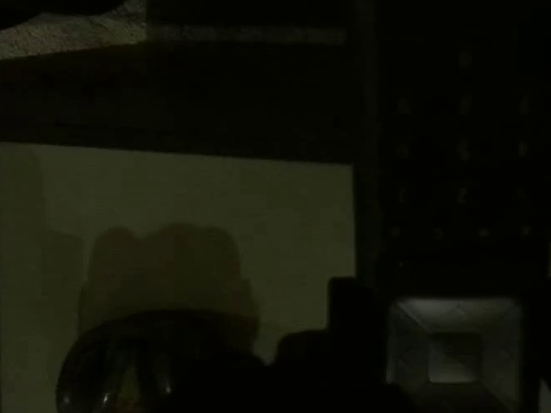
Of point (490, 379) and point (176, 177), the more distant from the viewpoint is point (176, 177).
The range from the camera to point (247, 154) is 20.7 cm.
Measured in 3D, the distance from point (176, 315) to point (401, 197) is 12.2 cm.
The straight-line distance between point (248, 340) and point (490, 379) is 11.0 cm.
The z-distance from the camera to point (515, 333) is 13.5 cm.
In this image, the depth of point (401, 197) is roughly 12.9 cm.
